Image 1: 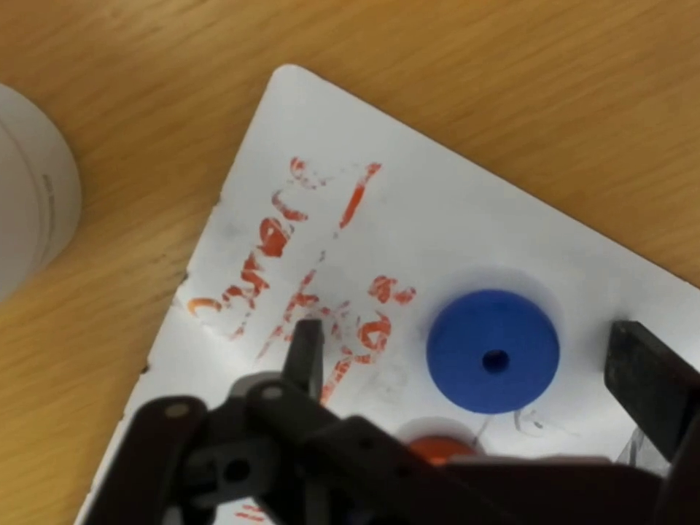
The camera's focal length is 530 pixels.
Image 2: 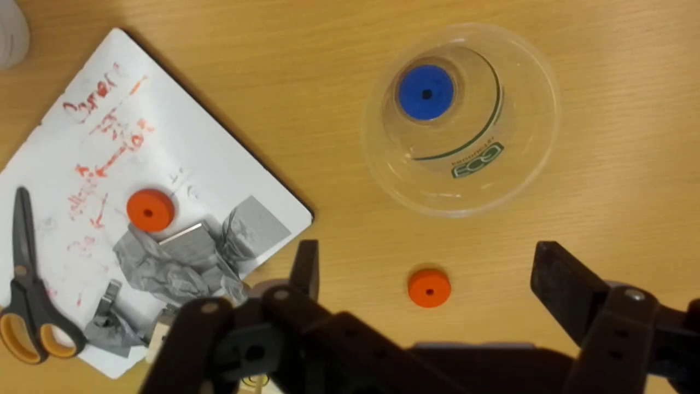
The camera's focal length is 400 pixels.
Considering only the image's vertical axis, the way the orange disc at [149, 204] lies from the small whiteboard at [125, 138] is down.
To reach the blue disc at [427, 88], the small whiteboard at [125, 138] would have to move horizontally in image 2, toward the right.
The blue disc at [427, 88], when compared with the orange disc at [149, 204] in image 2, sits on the right.
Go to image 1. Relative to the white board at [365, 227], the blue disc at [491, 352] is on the right in the image.
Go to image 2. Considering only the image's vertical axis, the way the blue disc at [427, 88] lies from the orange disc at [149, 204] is up.
